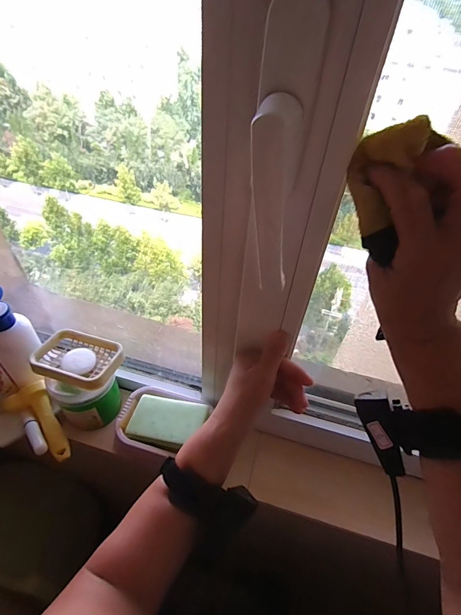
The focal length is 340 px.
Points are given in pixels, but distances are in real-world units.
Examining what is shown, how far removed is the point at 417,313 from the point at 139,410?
417mm

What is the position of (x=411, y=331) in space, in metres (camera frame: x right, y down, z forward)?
(0.138, 0.018, 0.257)

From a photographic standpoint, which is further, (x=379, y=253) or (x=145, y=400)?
(x=145, y=400)

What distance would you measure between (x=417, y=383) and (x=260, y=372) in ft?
0.516

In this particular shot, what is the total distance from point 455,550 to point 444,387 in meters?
0.118

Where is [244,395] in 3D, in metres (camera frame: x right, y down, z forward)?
(0.016, 0.096, 0.368)

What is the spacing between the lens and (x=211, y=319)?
407 millimetres

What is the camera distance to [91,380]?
473 mm

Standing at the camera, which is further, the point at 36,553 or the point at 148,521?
the point at 36,553

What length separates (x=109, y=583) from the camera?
31.9cm

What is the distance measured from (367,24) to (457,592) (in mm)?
375

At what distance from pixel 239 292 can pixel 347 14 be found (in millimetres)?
231

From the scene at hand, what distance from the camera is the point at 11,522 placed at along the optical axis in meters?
0.613

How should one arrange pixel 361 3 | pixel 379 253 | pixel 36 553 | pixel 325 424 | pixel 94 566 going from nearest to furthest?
pixel 361 3 → pixel 379 253 → pixel 94 566 → pixel 325 424 → pixel 36 553

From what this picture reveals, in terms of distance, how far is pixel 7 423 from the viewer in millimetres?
519

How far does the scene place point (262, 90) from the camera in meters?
0.203

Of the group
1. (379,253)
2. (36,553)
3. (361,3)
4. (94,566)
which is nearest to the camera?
(361,3)

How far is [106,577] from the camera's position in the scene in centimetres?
32.2

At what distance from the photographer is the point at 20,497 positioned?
64.2 centimetres

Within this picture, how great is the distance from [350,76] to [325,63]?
0.017 metres

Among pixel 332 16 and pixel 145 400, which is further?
pixel 145 400

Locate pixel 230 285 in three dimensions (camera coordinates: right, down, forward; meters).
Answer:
(0.000, -0.023, 0.357)

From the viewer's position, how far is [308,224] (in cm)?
28.0
